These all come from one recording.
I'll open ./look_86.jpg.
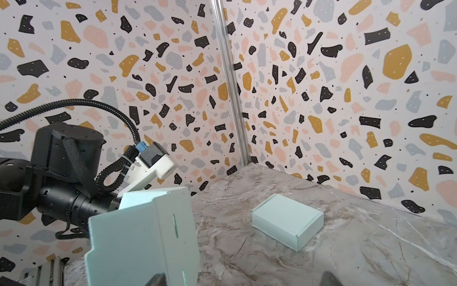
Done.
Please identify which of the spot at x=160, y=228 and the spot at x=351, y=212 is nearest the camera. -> spot at x=160, y=228
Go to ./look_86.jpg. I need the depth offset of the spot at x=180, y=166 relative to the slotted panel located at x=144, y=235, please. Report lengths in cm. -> 73.2
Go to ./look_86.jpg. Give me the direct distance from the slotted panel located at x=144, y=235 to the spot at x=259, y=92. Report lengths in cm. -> 76.2
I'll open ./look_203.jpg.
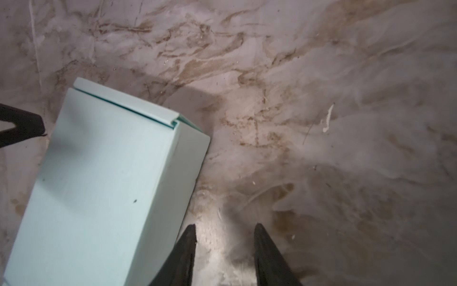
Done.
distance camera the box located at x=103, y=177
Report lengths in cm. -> 10.0
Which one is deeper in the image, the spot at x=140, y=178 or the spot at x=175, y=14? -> spot at x=175, y=14
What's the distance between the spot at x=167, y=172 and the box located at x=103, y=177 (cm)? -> 4.3
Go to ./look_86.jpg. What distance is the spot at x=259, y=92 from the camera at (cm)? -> 84.2
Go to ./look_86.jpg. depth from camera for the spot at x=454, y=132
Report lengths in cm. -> 42.2
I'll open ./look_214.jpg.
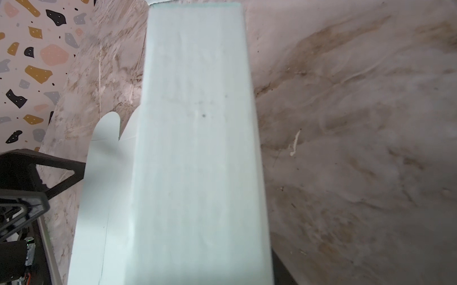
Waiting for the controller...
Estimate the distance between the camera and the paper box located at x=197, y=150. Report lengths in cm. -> 5.9
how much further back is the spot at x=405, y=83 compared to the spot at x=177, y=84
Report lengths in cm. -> 5.5
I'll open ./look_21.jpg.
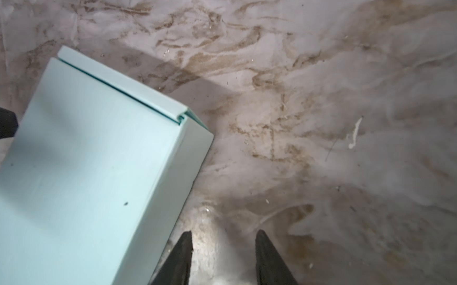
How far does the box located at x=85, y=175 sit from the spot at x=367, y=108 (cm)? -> 16.3
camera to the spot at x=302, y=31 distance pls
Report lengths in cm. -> 12.0
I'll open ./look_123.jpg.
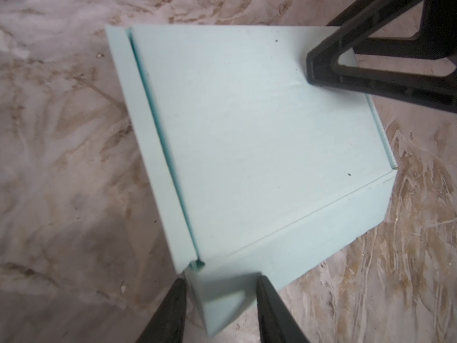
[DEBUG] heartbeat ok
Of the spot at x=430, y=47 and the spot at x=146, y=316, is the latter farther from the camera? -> nope
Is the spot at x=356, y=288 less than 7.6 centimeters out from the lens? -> nope
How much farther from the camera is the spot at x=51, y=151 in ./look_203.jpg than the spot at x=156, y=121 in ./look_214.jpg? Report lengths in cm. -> 5.8
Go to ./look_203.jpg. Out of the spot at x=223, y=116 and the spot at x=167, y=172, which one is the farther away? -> spot at x=223, y=116
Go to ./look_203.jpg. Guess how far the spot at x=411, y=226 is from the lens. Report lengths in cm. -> 8.9
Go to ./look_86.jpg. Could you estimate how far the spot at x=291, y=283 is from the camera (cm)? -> 40.6
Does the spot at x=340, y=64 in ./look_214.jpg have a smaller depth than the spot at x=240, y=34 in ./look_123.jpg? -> nope
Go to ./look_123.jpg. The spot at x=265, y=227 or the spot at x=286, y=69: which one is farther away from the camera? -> spot at x=286, y=69
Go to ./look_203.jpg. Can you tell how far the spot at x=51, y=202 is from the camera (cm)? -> 11.2
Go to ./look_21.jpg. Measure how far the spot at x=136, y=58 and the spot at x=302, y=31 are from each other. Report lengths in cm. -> 13.1
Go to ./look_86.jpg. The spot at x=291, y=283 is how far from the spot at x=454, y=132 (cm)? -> 43.9
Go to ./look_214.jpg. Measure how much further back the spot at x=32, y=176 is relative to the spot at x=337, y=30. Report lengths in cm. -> 5.2
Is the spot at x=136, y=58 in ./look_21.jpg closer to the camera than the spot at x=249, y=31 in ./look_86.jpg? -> yep
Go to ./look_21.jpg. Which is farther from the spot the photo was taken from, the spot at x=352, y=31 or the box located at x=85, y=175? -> spot at x=352, y=31
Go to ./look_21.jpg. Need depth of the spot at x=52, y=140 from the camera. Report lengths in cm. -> 9.8
